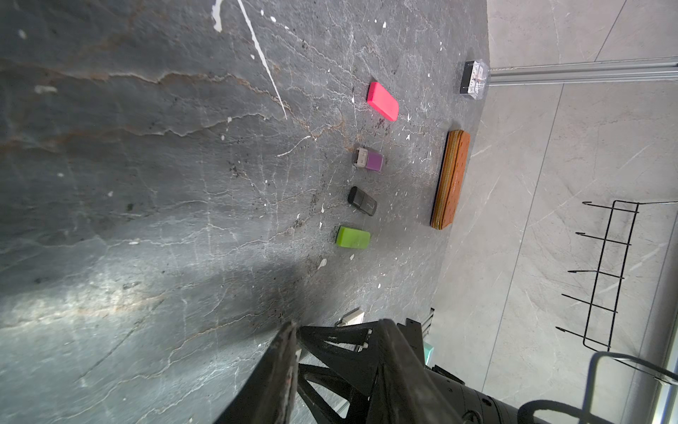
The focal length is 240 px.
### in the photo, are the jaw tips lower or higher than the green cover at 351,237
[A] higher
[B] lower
[B] lower

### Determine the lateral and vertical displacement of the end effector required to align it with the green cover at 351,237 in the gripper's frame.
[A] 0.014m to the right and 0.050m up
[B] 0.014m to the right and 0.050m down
[B] 0.014m to the right and 0.050m down

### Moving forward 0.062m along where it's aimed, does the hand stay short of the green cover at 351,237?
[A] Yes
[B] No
[A] Yes

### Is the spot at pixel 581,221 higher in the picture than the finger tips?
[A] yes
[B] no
[A] yes

